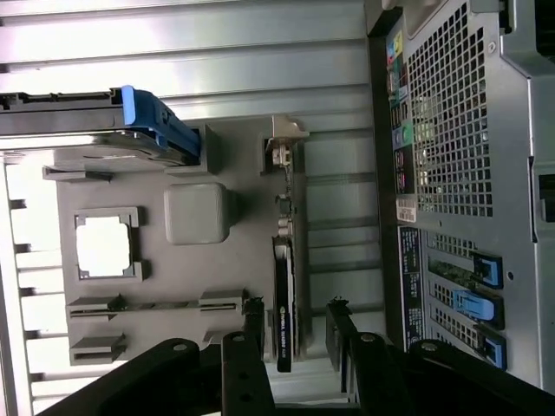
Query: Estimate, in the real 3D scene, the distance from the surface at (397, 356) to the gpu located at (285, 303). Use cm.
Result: 13.3 cm.
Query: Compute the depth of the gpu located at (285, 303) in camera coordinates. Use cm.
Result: 22.8 cm.
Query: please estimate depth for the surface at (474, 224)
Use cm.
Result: 18.1 cm.
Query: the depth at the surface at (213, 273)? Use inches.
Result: 11.9 in.
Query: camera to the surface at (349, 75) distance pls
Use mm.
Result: 300 mm.
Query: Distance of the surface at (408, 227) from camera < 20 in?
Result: Yes.
